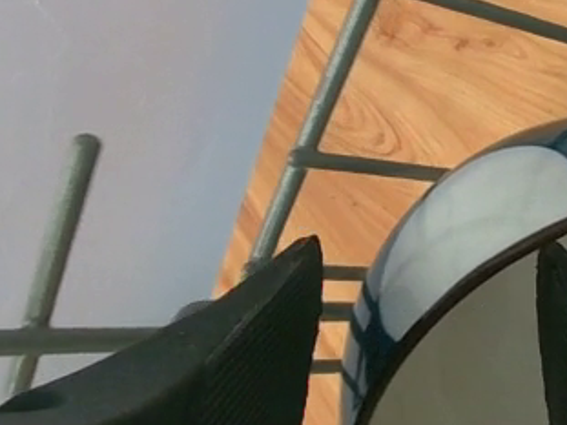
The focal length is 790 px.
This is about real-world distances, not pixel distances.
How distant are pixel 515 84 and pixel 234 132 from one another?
32.0 cm

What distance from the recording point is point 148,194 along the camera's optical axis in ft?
2.07

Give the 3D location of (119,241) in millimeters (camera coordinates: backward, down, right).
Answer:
(-643, 21, -120)

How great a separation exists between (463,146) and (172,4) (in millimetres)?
282

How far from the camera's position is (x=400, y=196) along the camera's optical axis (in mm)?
409

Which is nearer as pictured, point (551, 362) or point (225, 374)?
point (225, 374)

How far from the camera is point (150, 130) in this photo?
60.7cm

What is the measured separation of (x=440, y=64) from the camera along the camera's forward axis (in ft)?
1.28

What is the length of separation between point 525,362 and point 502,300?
0.055 ft

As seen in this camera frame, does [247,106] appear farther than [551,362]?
Yes

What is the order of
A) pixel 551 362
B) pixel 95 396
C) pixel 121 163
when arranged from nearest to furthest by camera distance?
1. pixel 95 396
2. pixel 551 362
3. pixel 121 163

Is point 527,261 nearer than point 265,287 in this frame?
No

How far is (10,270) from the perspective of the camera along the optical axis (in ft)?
2.06

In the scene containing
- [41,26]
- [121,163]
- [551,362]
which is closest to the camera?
[551,362]

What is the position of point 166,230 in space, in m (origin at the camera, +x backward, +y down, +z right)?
(-0.651, 0.013, -0.087)

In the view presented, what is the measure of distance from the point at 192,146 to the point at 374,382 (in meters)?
0.50

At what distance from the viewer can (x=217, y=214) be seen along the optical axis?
0.66 metres

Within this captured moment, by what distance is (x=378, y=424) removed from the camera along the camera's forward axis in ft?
0.50

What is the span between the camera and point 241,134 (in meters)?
0.63

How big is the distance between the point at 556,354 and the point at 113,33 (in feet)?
1.64

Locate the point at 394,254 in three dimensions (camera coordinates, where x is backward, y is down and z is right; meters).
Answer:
(-0.144, 0.008, 0.020)

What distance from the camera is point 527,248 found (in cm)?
11.9

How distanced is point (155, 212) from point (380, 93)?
258 mm
